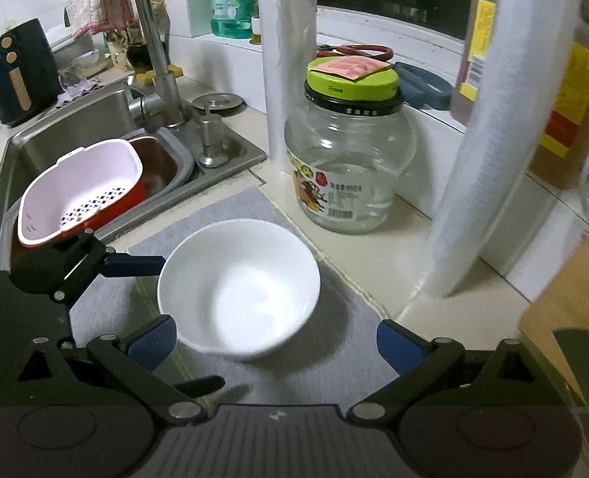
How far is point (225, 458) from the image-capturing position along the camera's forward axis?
0.128 feet

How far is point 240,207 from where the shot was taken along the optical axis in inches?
12.46

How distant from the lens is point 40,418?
0.120ft

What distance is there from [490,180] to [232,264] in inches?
7.80

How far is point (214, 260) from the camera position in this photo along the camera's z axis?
0.786 feet

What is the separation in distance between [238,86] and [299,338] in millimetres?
438

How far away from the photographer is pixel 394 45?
339mm

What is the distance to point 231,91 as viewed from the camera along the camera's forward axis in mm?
506

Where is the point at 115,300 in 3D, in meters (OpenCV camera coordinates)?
(-0.160, 0.054, 0.242)

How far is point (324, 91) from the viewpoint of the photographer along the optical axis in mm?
206

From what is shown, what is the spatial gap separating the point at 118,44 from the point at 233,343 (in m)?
0.938

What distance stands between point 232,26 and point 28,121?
65.4 cm

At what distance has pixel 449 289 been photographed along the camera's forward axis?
0.241 m

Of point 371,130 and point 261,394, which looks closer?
point 261,394

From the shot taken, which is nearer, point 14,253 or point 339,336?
point 339,336

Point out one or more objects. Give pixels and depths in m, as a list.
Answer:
- sink [91,128]: 0.667 m
- bowl [242,291]: 0.250 m

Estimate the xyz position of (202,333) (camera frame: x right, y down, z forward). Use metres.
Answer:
(-0.065, 0.067, 0.207)

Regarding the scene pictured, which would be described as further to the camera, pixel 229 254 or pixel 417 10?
pixel 417 10
